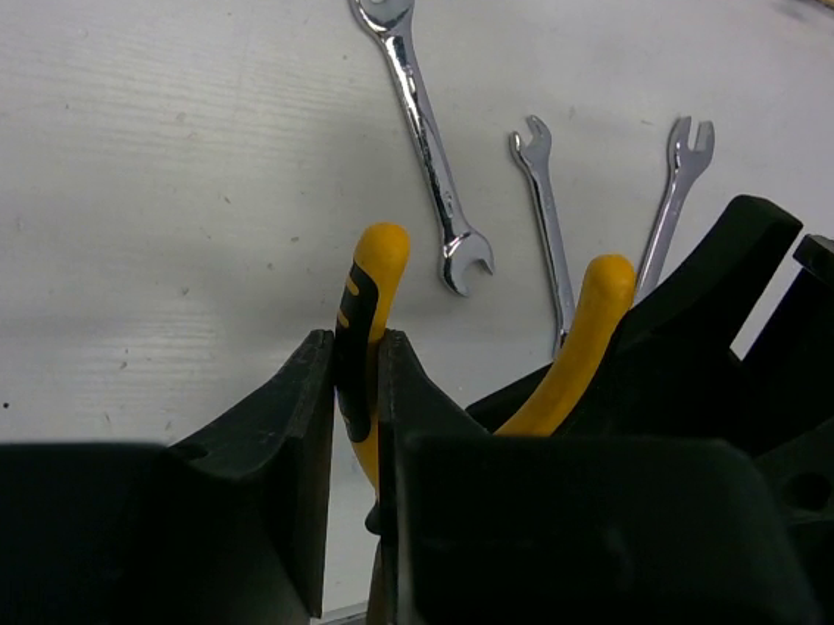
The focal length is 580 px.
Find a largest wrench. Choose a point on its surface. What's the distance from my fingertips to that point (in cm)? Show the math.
Where the fingertips would meet: pixel (355, 343), depth ≈ 14.9 cm
Largest wrench: pixel (386, 21), depth ≈ 23.9 cm
Forward = object depth − fingertip depth = 23.9 − 14.9 = 9.0 cm
Right of the fingertips ≈ 0.9 cm
Down from the fingertips ≈ -12.5 cm
Straight-line distance = √(forward² + right² + down²) = √(9.0² + 0.9² + (-12.5)²) = 15.4 cm
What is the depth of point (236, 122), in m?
0.220
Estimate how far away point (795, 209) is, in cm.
41.4
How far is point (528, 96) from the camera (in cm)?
28.4
